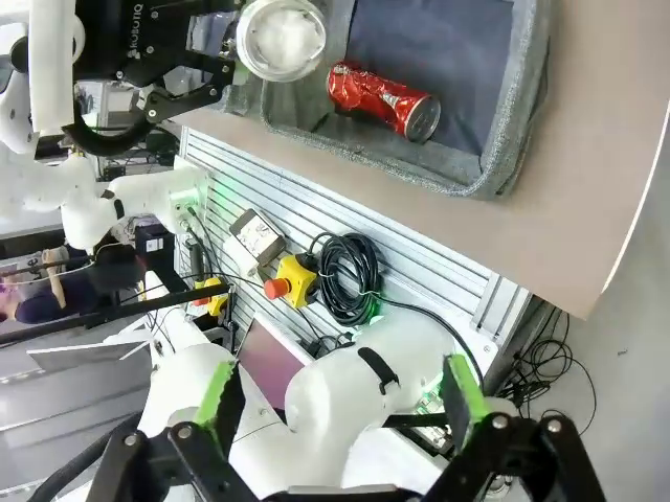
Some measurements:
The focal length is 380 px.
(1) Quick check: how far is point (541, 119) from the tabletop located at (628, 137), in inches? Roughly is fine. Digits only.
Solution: 3
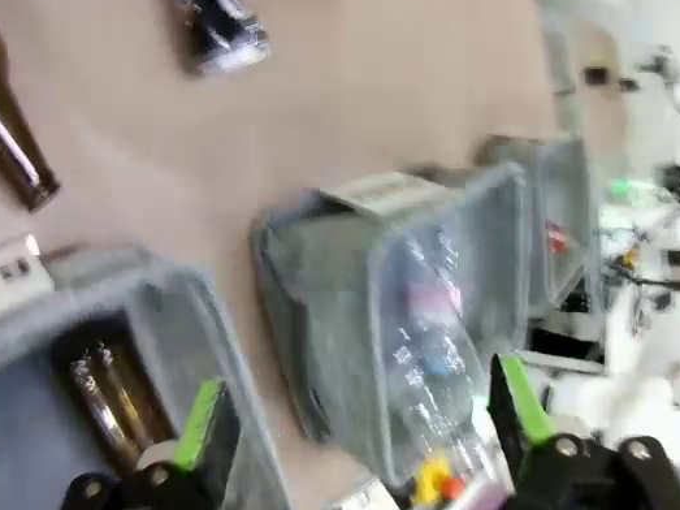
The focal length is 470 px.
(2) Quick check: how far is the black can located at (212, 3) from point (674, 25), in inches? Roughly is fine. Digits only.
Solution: 117
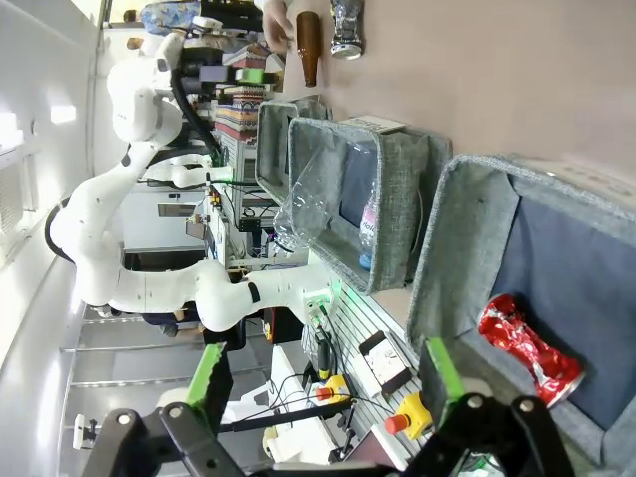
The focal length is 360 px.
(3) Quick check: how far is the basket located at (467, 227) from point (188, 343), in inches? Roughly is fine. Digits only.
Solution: 161
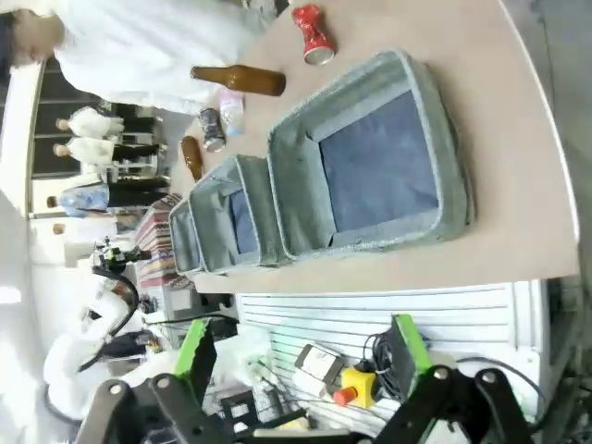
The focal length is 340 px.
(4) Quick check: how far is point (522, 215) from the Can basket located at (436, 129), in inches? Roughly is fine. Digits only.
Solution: 5
